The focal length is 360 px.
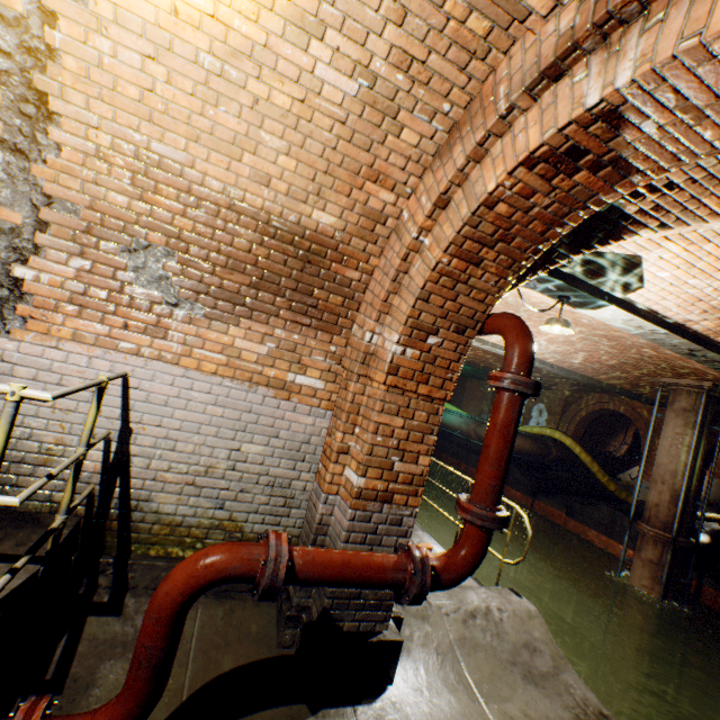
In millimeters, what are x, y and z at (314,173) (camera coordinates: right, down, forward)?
(-362, -1478, 2857)

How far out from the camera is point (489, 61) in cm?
224

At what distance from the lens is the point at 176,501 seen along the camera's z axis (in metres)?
3.19

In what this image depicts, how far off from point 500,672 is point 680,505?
9.30 metres

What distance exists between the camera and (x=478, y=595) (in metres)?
4.40

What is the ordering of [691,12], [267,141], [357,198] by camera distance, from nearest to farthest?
[691,12] → [267,141] → [357,198]

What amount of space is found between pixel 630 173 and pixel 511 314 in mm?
1186

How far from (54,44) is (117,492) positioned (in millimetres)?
3177

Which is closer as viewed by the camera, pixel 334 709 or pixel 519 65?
pixel 519 65

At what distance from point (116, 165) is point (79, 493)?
8.48 ft

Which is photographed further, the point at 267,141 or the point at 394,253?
the point at 394,253

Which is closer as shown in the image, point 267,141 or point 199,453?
point 267,141

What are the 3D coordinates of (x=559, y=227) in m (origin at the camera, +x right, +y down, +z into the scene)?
(1.39, -0.92, 2.51)

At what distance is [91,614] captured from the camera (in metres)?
2.74

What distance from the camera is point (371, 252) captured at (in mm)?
3314

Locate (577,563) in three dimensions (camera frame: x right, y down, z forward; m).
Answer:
(8.18, 7.63, 13.53)

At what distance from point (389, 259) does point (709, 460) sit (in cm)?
1649

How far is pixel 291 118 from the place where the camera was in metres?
2.58

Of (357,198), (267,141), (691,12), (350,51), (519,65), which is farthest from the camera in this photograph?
(357,198)

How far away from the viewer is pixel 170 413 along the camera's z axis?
123 inches

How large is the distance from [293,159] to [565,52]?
6.00 ft

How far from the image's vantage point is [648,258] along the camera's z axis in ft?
13.2

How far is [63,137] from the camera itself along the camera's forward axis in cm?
252
